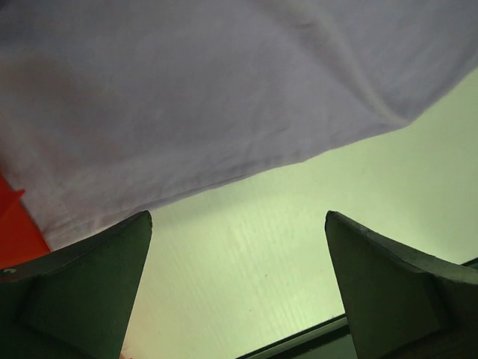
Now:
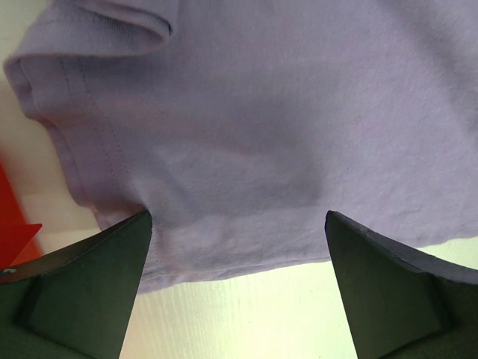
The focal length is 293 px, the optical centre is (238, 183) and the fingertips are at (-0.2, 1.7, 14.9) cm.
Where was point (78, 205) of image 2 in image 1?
out of view
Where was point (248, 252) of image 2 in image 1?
[147, 188]
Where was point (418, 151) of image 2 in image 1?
[269, 72]
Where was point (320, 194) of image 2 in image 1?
[193, 125]
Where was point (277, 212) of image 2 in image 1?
[160, 147]
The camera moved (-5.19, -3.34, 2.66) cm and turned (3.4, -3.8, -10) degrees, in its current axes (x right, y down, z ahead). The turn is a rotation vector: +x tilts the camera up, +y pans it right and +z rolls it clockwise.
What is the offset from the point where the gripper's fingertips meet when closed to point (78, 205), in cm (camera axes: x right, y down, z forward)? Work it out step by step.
In image 1: out of view, so can't triangulate
Depth by eye: about 14.0 cm
Right of the camera = (x - centre x) * depth / focal length = (78 - 238) * 14.0 / 293 = -7.6 cm
Down from the camera = (y - centre y) * depth / focal length = (205 - 183) * 14.0 / 293 = 1.1 cm
From the fingertips = (right, down, depth) - fingertips = (-7.6, 1.1, 14.0) - (-0.2, 1.7, 14.9) = (-7.4, -0.6, -0.9) cm
Between the fingers? no
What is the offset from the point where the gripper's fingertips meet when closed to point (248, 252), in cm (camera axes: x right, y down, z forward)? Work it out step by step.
In image 1: (147, 188)
Lens distortion: small
Without the rotation = (147, 188) rotated by (-3.4, 3.8, 10) degrees = (167, 191)
Parallax in x = 167 - 248 = -81 px
Pixels from centre = 167 - 238 = -71 px
Depth = (focal length * move right - pixels from centre * move ahead) / parallax = (293 * (-5.19) - (-71) * 2.66) / (-81) = (-1520.67 - (-188.86)) / (-81) = -1331.81 / (-81) = 16.4 cm
Right of the camera = (x - centre x) * depth / focal length = (248 - 238) * 16.4 / 293 = 0.6 cm
Down from the camera = (y - centre y) * depth / focal length = (252 - 183) * 16.4 / 293 = 3.9 cm
From the fingertips = (right, down, depth) - fingertips = (0.6, 3.9, 16.4) - (-0.2, 1.7, 14.9) = (0.8, 2.2, 1.5) cm
Between the fingers? no
